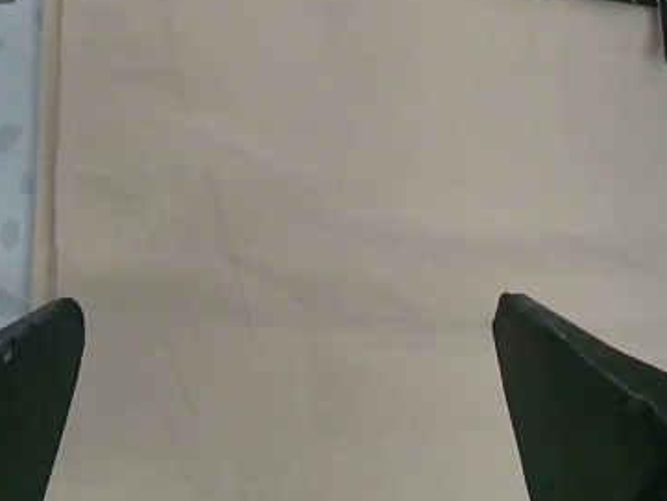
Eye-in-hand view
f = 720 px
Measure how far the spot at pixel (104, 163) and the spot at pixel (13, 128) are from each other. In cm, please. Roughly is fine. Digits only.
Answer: 3
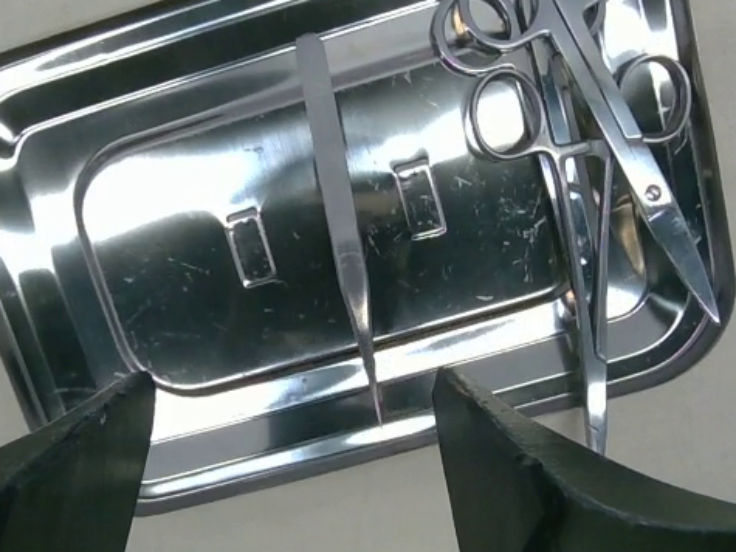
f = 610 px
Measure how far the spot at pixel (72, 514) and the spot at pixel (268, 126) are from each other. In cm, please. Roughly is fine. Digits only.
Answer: 14
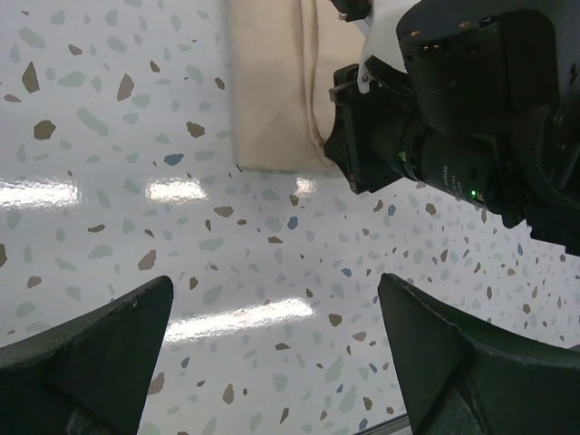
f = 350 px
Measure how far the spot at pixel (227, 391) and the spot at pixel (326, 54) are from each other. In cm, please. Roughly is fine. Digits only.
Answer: 36
